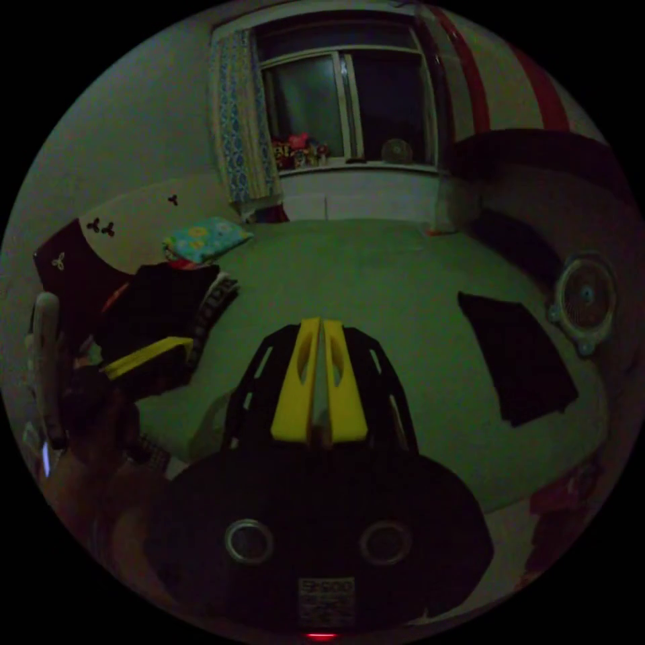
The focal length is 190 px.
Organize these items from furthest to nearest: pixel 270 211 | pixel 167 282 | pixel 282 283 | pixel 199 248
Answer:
pixel 270 211 → pixel 199 248 → pixel 282 283 → pixel 167 282

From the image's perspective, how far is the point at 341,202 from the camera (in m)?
1.485

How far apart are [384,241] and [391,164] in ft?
3.187

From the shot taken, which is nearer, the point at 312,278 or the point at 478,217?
the point at 312,278

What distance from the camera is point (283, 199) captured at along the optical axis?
1.536 meters

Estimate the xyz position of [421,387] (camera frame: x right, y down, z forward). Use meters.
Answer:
(0.190, 0.113, 0.332)

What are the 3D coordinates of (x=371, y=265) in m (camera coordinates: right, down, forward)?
(0.190, -0.260, 0.735)

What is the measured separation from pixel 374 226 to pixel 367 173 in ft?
1.916

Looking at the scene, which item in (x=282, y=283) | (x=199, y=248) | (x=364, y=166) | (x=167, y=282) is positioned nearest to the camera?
(x=167, y=282)

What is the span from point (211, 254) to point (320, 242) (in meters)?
0.674

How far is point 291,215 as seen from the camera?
1624 mm

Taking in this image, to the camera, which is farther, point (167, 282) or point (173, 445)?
point (167, 282)

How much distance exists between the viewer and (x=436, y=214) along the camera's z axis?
1342 mm

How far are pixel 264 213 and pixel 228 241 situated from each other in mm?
739

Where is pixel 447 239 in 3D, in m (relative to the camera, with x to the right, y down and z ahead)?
(0.788, -0.574, 0.993)

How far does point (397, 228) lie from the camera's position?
118.2 cm

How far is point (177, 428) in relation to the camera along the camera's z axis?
0.315 metres

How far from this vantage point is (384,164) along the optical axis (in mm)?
1227

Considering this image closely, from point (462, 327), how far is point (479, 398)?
0.665 ft

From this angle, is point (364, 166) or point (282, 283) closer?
point (282, 283)

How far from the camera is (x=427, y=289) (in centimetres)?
56.5

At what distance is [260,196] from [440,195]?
5.231 feet

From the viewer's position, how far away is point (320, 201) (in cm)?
150.6
